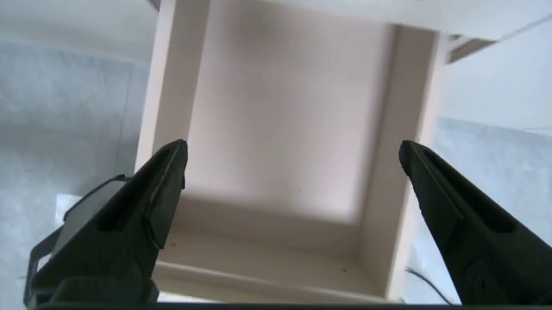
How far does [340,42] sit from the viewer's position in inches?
18.15

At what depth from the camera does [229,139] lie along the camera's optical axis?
0.48m

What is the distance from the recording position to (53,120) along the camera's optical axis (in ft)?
2.71

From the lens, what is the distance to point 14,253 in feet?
2.87

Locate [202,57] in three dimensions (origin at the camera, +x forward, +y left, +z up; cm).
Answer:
(46.2, 11.9, 15.8)

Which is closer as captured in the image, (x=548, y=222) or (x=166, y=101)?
(x=166, y=101)

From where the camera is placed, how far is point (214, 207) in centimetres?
48.8

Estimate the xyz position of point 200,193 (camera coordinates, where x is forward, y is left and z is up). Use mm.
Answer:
(485, 127, -69)

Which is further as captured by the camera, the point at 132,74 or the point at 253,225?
the point at 132,74

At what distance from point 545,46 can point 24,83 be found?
3.779ft

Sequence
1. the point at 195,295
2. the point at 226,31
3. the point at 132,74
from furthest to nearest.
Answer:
the point at 132,74 → the point at 226,31 → the point at 195,295

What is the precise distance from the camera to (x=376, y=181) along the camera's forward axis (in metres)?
0.45

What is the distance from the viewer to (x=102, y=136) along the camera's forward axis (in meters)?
0.83

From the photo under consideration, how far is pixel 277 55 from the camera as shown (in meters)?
0.47

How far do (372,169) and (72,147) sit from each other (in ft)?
2.78

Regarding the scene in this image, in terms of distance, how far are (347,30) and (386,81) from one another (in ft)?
0.35

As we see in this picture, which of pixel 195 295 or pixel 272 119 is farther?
pixel 272 119

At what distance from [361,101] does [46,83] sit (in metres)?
0.89

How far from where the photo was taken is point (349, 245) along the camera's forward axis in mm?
489

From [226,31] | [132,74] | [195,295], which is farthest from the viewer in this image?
[132,74]

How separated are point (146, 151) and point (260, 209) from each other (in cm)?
22.2

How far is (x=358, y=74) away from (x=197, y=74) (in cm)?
26.5

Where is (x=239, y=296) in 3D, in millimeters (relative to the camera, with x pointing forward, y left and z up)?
(353, 44, -181)
